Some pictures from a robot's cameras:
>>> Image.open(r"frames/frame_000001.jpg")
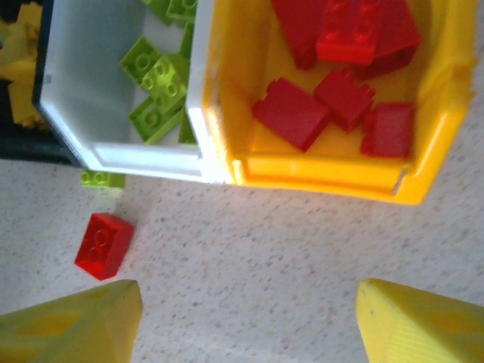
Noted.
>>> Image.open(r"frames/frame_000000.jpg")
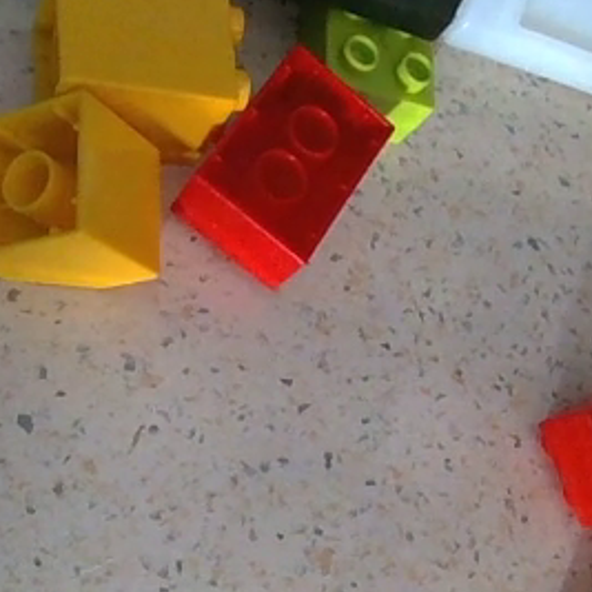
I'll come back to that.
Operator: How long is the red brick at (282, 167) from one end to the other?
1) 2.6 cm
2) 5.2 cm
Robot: 2)
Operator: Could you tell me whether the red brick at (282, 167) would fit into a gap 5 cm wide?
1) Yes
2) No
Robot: 1)
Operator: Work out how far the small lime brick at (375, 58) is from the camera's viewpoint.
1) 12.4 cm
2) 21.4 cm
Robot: 2)
